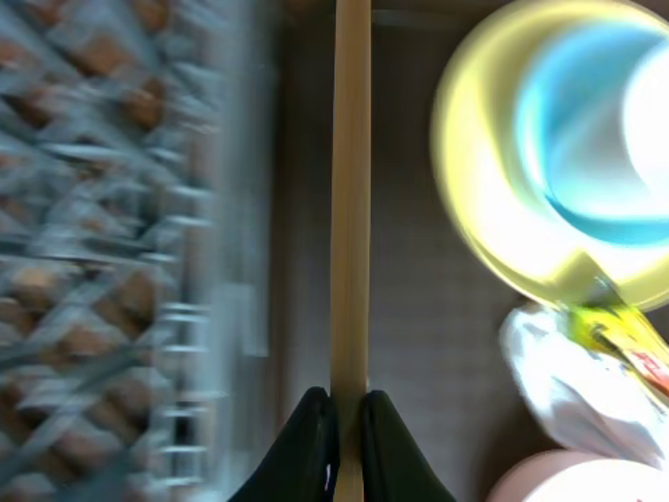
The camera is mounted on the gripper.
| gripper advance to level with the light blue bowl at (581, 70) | 0.185 m |
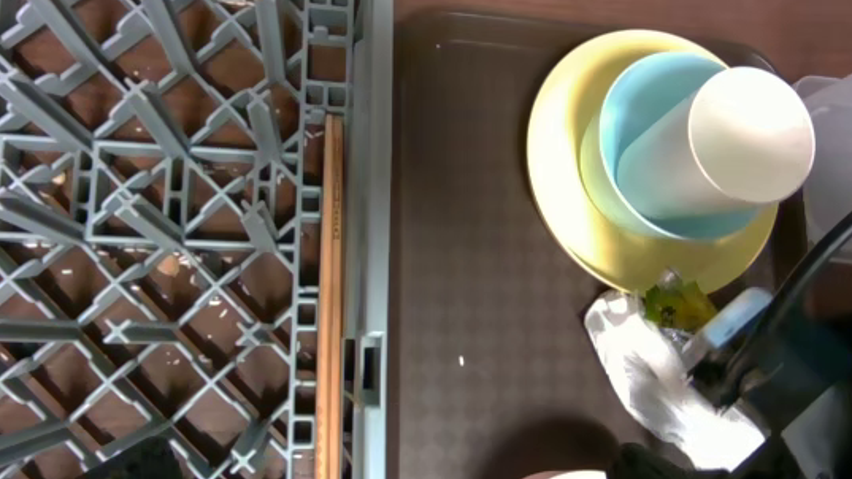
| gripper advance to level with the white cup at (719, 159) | 0.197 m |
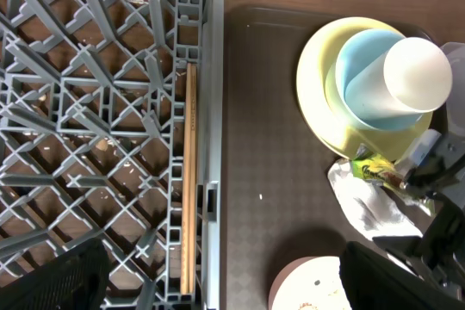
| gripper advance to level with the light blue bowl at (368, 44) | 0.271 m |
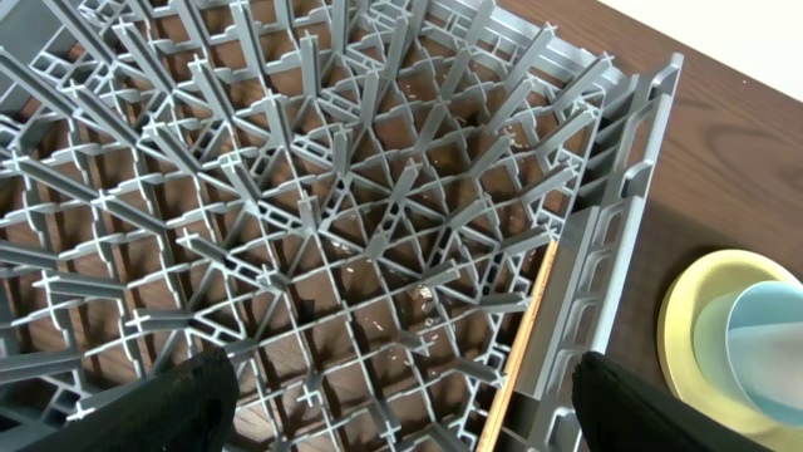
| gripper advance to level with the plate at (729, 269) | 0.262 m |
